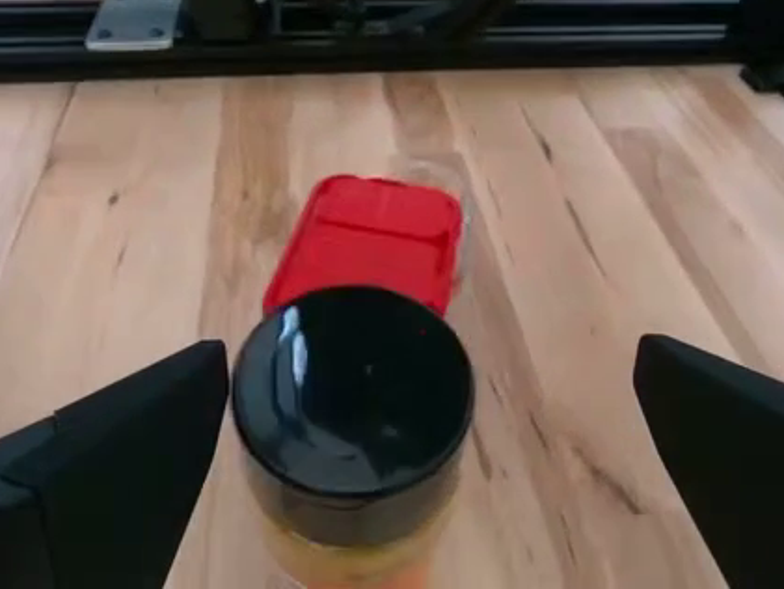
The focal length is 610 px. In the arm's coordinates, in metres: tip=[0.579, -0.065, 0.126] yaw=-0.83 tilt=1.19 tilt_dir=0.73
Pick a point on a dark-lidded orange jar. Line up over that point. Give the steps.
Dark-lidded orange jar: at (351, 420)
Where the gripper would land: (442, 366)
Error right in the picture ≈ -0.016 m
Error up in the picture ≈ -0.011 m
Picture right, in the arm's axes = (cos(yaw), sin(yaw)) = (cos(-0.83), sin(-0.83)) = (0.675, -0.738)
Picture up, in the arm's axes = (-sin(yaw), cos(yaw)) = (0.738, 0.675)
Move = error right · picture right + error up · picture up = -0.016 · (0.675, -0.738) + (-0.011) · (0.738, 0.675) = (-0.019, 0.004) m
Goal = tip + move = (0.579, -0.065) + (-0.019, 0.004) = (0.560, -0.061) m
Length of the move = √((-0.019)² + 0.004²) = 0.019 m
Lined up already (within 0.02 m)? 0.019 < 0.02, so yes
